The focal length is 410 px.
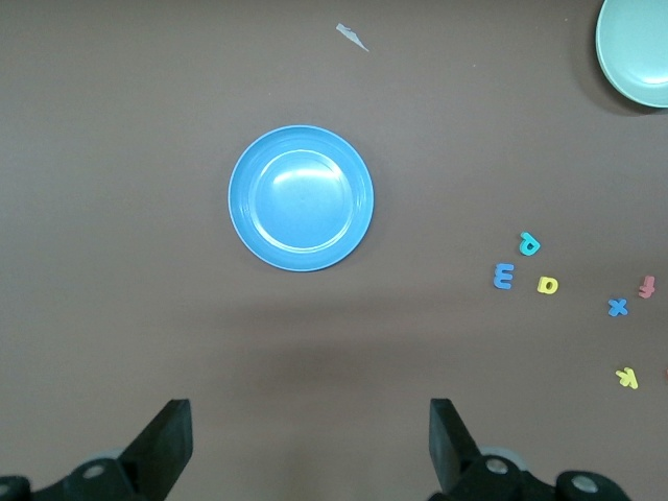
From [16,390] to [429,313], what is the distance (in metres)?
0.625

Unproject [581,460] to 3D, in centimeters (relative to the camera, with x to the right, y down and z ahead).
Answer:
(37.7, 31.7, 61.8)

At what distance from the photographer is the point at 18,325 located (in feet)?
1.930

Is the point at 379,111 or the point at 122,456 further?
the point at 379,111

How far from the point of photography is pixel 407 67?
555mm

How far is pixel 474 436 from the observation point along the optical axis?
61.2cm

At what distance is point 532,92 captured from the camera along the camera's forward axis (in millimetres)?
559

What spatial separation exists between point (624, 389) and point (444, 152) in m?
0.452

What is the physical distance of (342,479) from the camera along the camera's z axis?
0.619 m

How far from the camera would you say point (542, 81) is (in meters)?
0.558

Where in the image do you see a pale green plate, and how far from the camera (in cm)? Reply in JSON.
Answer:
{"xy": [637, 47], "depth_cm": 54.8}

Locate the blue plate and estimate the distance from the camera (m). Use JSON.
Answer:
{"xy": [301, 197], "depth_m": 0.566}

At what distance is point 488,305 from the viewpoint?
59.1cm

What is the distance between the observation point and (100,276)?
582mm

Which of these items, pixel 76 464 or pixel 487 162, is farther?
pixel 76 464

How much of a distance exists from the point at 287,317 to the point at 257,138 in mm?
259

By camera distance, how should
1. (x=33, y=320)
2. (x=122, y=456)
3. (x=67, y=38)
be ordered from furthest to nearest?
(x=33, y=320) → (x=67, y=38) → (x=122, y=456)

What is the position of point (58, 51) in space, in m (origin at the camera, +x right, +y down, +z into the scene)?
(-0.380, -0.278, 0.548)

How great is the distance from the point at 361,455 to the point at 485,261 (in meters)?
0.347
